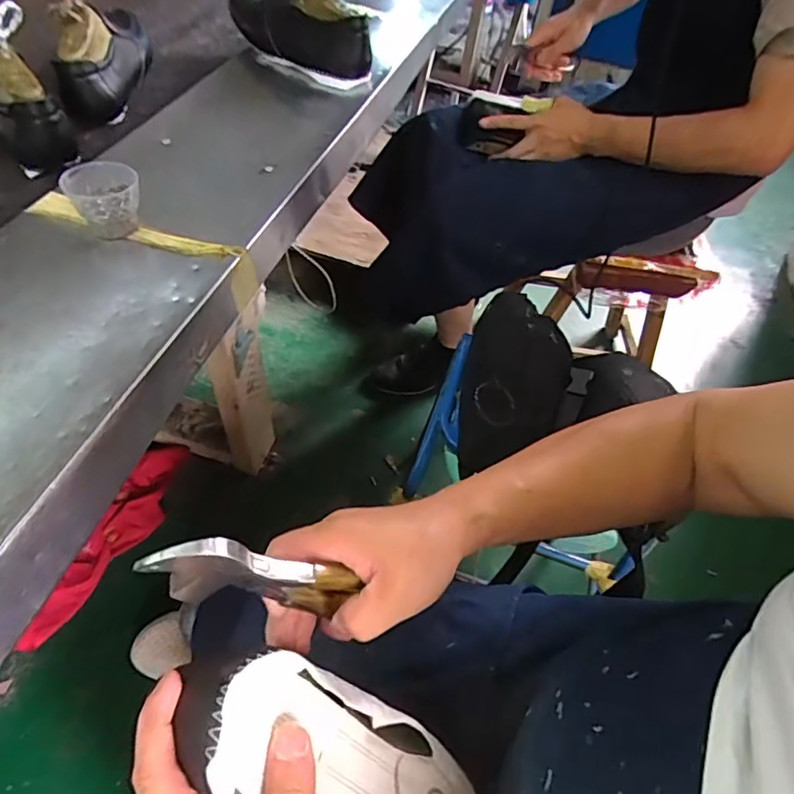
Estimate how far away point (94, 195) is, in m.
0.488
